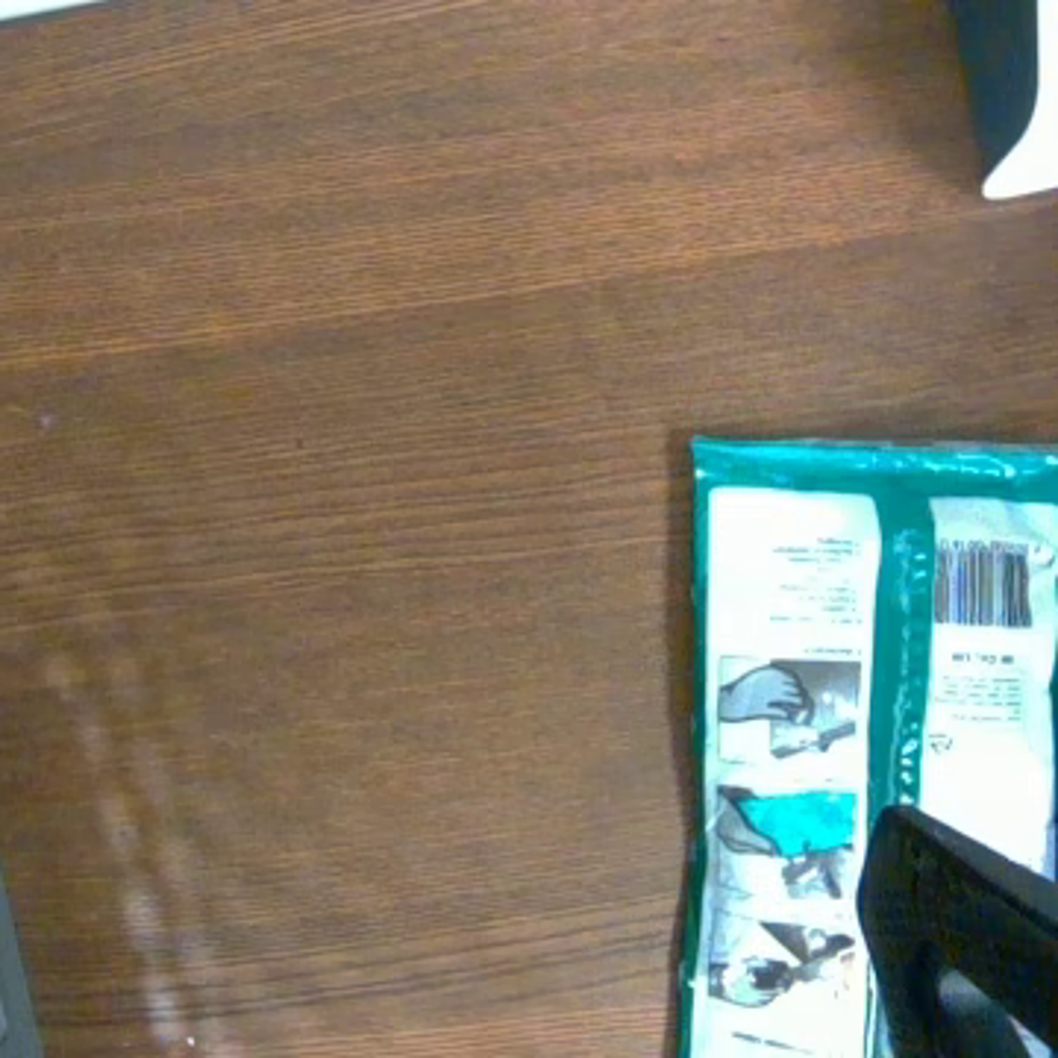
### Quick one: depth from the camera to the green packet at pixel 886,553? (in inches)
I'd say 13.6 inches.

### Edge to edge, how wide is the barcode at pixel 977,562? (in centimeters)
Probably around 3.3 centimeters.

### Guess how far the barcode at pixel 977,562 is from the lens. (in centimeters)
Its depth is about 34.4 centimeters.

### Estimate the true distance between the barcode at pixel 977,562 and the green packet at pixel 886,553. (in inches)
roughly 1.3 inches

